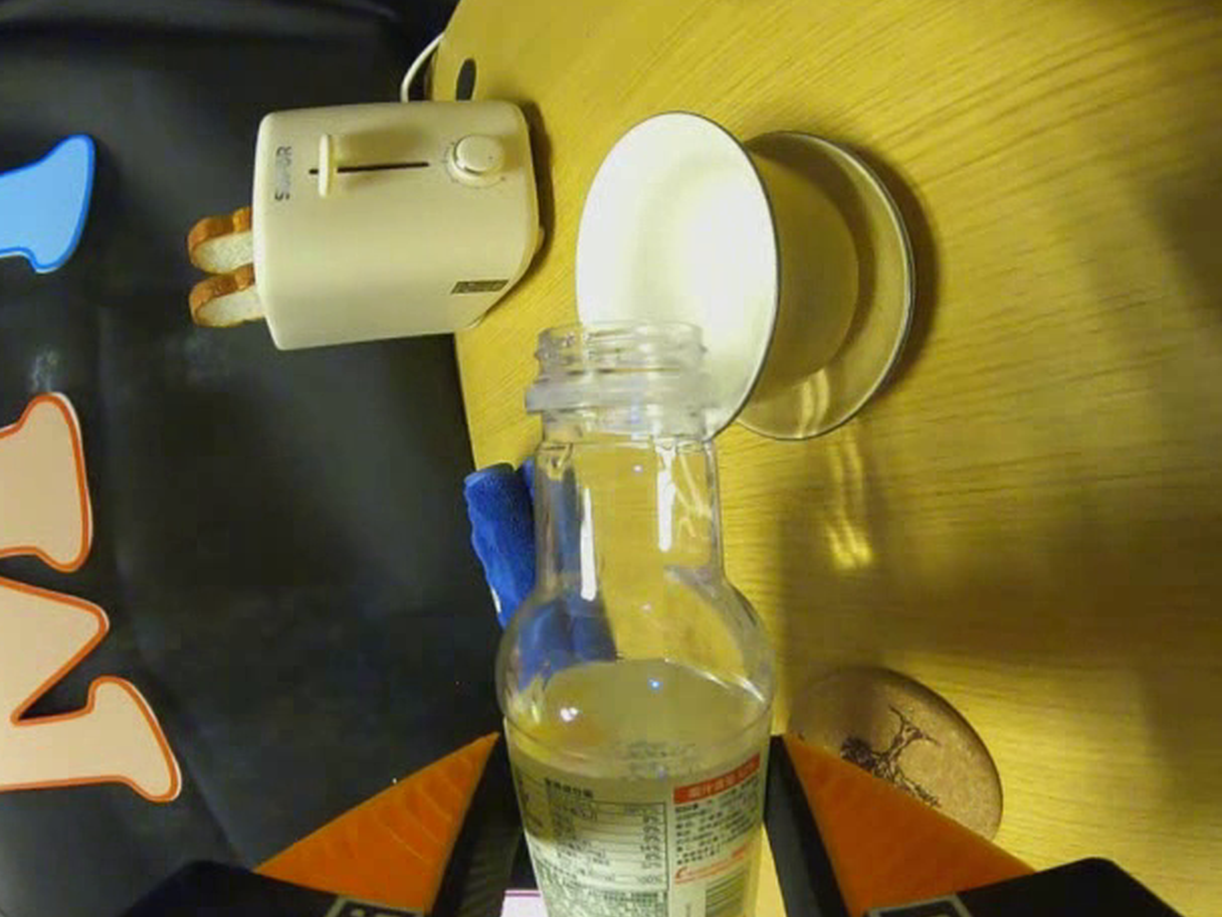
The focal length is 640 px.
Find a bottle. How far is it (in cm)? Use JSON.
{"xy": [634, 666], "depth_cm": 10.8}
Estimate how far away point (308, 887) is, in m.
0.068
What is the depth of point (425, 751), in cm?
48.8
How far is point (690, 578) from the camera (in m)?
0.113
